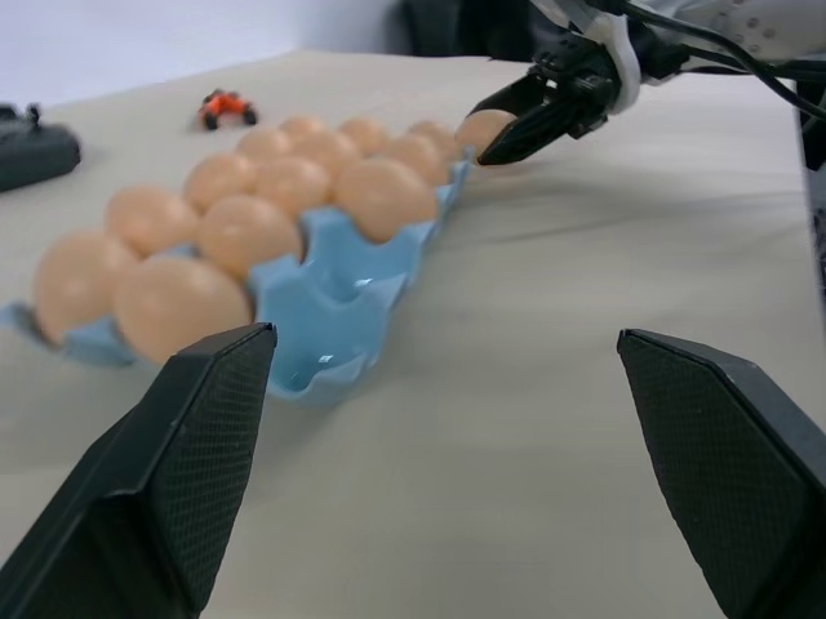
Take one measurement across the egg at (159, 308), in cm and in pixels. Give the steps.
True span ≈ 3.9 cm
Edges: (119, 327), (230, 277)
Span in the image = √((230 - 119)² + (327 - 277)²) = 122 px
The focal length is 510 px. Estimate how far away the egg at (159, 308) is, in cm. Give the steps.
Distance from the camera = focal length × true span / span in the image = 510 × 3.9 / 122 = 16.3 cm
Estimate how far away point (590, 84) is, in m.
0.314
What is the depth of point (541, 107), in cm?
32.2
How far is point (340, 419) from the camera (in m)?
0.182
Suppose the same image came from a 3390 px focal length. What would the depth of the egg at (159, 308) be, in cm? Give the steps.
Distance from the camera = focal length × true span / span in the image = 3390 × 3.9 / 122 = 108.4 cm
